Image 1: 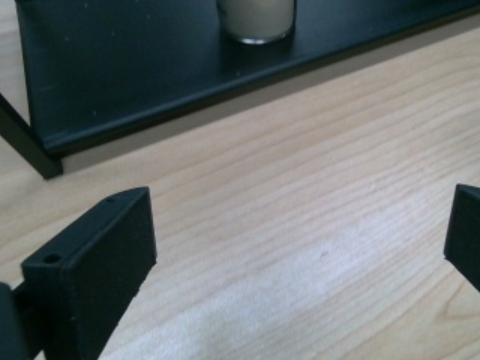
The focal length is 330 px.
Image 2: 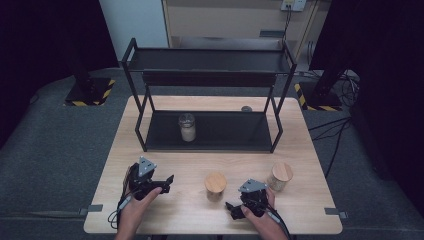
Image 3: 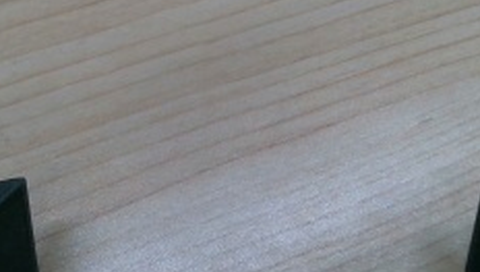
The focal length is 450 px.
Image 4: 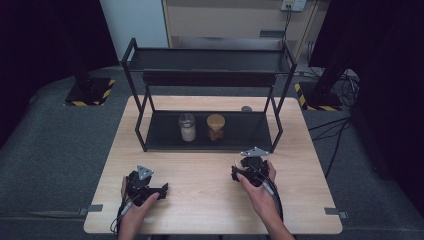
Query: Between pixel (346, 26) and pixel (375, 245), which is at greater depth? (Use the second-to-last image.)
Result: Pixel (346, 26).
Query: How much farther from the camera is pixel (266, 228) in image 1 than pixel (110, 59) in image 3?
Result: 45 millimeters.
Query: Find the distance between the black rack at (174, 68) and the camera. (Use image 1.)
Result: Approximately 225 millimeters.
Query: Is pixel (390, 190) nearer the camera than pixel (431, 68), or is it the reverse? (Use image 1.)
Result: Pixel (390, 190).
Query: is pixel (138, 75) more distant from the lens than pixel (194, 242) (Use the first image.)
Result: Yes.
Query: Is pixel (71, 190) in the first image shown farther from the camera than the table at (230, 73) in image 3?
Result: Yes.
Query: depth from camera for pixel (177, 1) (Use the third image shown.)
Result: Approximately 135 millimeters.
